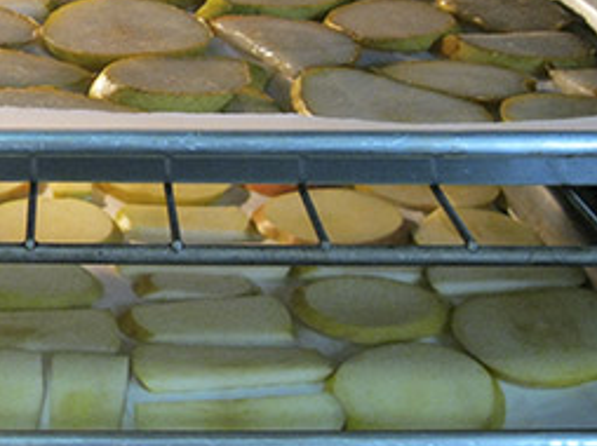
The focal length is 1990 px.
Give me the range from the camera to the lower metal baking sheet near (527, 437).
666 mm
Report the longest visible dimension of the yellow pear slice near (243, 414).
73 mm
